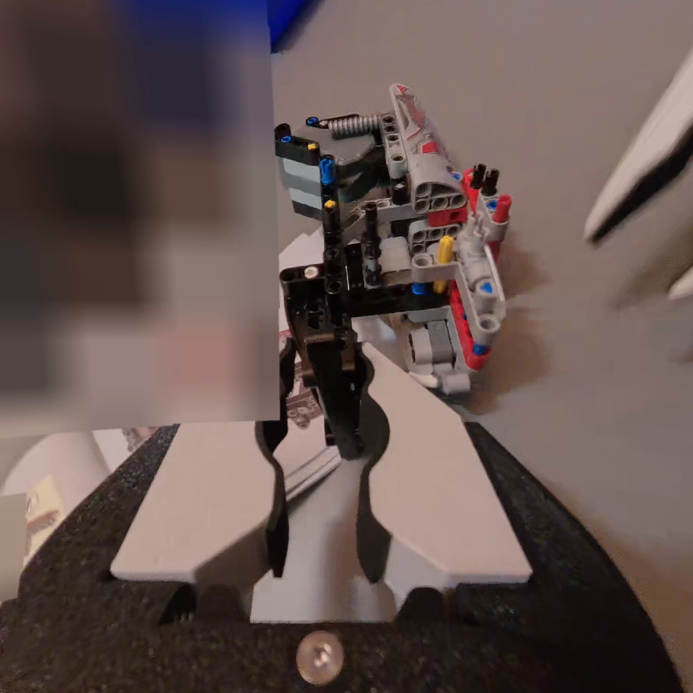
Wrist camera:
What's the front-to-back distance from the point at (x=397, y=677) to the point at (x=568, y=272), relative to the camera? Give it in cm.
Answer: 15.0 cm
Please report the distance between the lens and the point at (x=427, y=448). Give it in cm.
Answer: 8.8 cm
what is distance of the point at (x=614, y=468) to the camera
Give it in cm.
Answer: 14.5 cm
